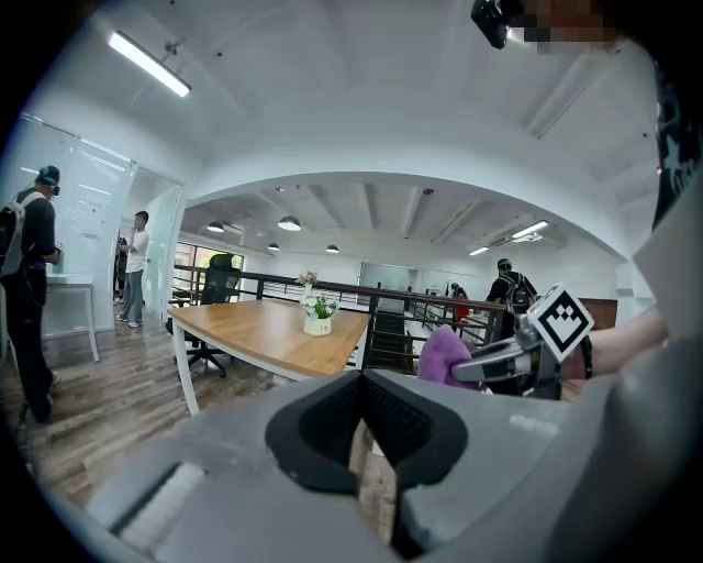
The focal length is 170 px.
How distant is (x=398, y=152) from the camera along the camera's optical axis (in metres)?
1.44

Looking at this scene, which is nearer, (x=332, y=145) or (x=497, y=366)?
(x=497, y=366)

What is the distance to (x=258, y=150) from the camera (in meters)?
1.81

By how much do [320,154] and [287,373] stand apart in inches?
83.34

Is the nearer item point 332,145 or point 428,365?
point 428,365

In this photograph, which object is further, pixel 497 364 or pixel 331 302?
pixel 331 302

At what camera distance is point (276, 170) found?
1.71m

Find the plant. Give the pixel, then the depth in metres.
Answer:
[320,313], 0.701 metres

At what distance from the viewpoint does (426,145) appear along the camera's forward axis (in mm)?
1385

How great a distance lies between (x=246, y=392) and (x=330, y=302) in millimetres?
1250

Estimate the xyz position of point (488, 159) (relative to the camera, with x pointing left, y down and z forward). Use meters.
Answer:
(-1.461, -1.374, 1.266)

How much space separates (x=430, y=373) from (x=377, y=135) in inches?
86.61

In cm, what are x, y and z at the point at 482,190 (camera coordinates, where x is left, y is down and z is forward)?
(-130.1, -96.2, 131.2)

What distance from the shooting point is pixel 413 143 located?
1.41m

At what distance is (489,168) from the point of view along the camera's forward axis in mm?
1267

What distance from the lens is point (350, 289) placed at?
1.52m

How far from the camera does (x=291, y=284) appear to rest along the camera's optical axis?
64.25 inches

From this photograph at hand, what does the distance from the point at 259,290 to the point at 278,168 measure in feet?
4.99
